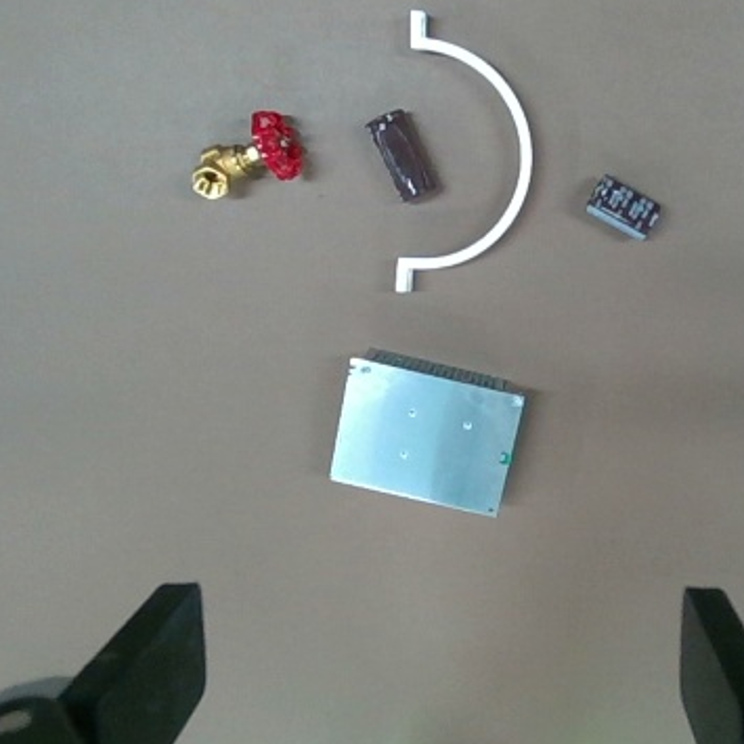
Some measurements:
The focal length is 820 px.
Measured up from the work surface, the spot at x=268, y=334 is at 0 mm.
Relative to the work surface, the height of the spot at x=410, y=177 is 21 mm.
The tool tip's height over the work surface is 462 mm.
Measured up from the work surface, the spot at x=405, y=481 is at 36 mm.
